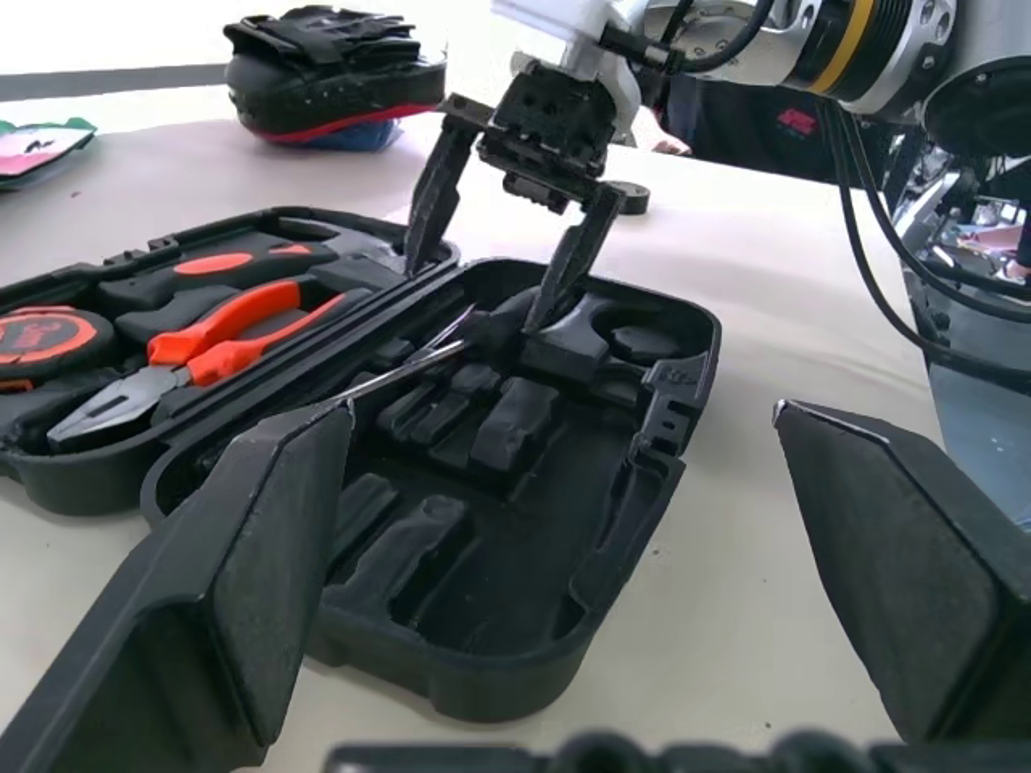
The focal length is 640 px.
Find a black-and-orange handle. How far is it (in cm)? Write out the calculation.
Pixel: (234, 269)
Edge pixels: (107, 298), (330, 249)
Apparent size = √((330 − 107)² + (298 − 249)²) = 228 px
Physical size ≈ 11.2 cm
Distance from the camera = focal length × physical size ÷ apparent size = 640 × 11.2 ÷ 228 = 31.4 cm
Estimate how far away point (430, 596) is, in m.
0.175
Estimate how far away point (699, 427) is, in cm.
27.9
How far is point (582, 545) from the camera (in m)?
0.198
